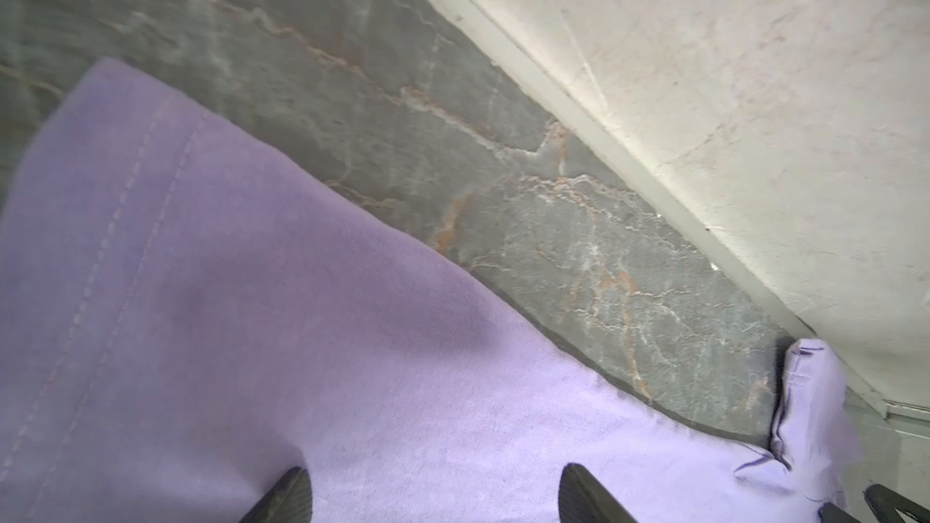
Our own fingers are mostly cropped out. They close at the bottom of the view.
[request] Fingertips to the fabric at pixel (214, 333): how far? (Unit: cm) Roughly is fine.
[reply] 7
